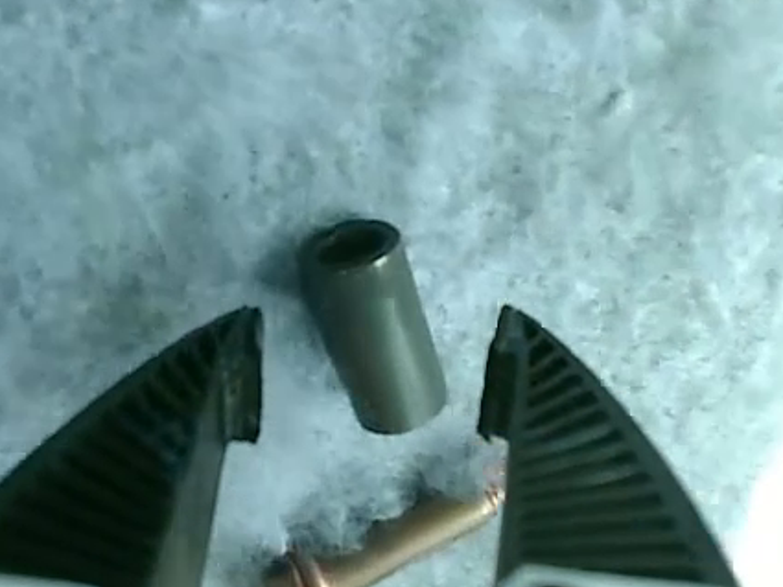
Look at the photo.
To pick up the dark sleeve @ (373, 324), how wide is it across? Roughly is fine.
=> I'd say 18mm.
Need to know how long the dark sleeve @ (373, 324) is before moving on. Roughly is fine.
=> close to 38mm
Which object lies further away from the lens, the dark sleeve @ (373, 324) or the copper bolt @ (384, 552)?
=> The copper bolt, it's more distant.
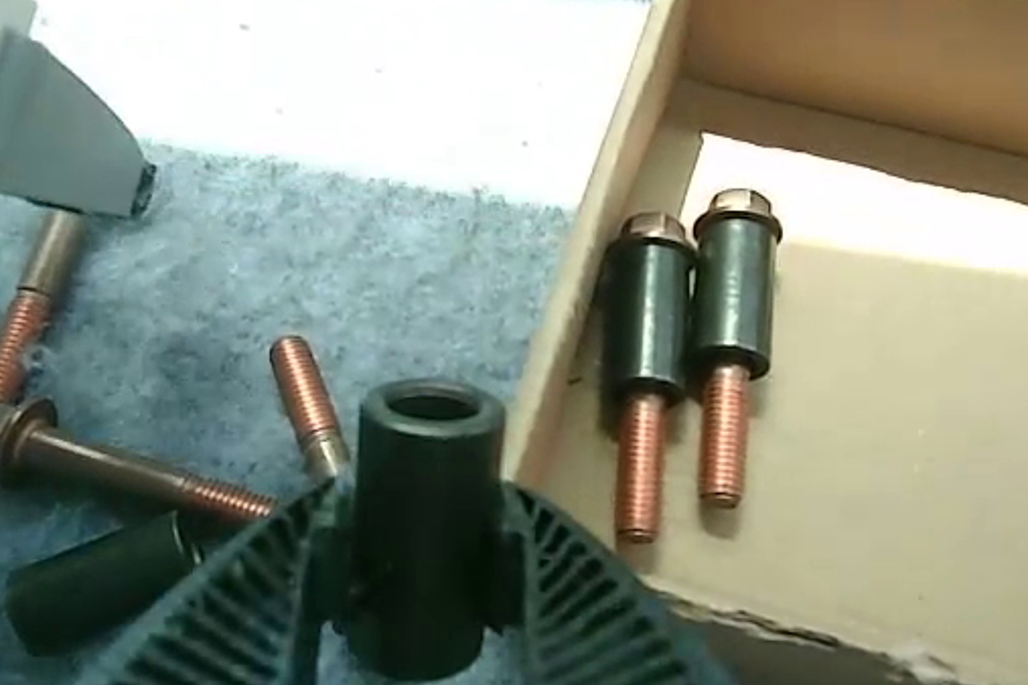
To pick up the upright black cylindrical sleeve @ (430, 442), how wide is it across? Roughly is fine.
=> I'd say 19mm.
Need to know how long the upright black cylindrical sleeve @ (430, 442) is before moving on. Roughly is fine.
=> close to 38mm
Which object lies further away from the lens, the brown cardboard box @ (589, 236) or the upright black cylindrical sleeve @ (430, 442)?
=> The brown cardboard box, it's more distant.
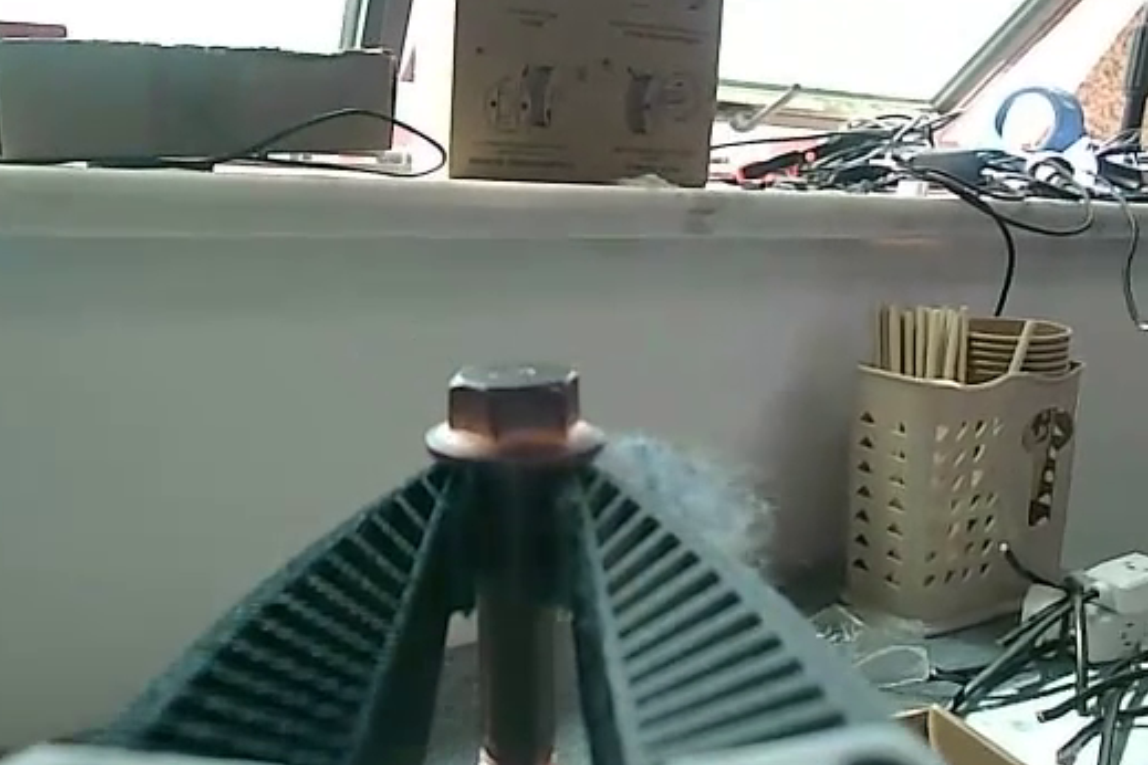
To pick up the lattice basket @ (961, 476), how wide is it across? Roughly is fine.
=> I'd say 145mm.
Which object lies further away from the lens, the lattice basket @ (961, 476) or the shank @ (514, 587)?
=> The lattice basket, it's more distant.
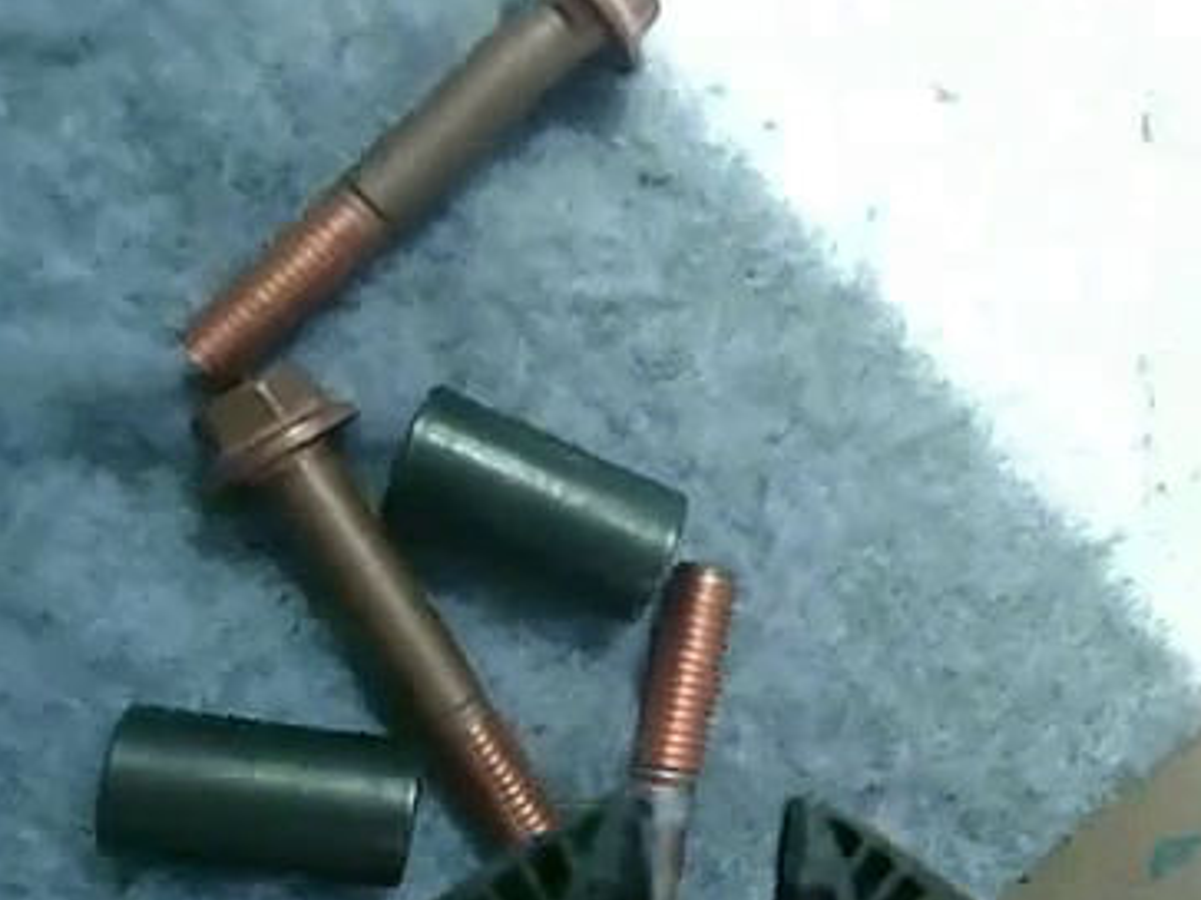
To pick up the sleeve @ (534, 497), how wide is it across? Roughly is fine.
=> I'd say 17mm.
